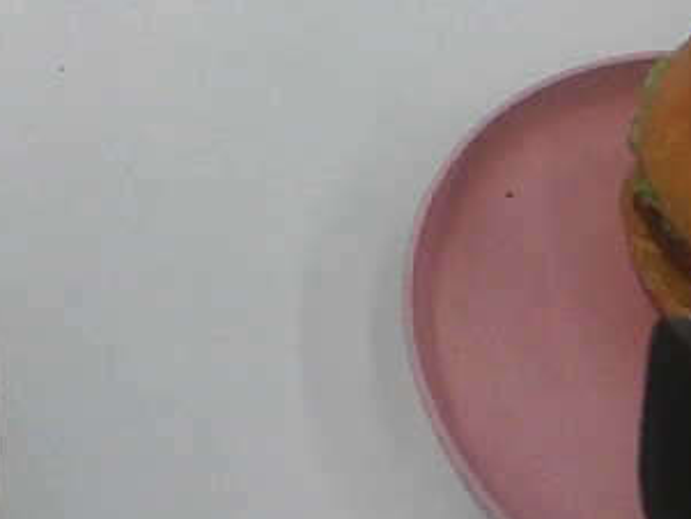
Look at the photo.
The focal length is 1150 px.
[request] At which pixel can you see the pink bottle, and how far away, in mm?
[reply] I don't see any pink bottle in this image.
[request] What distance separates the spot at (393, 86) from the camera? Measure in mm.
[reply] Looks like 445 millimeters.
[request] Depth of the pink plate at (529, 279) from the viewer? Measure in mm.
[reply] Estimated at 397 millimeters.
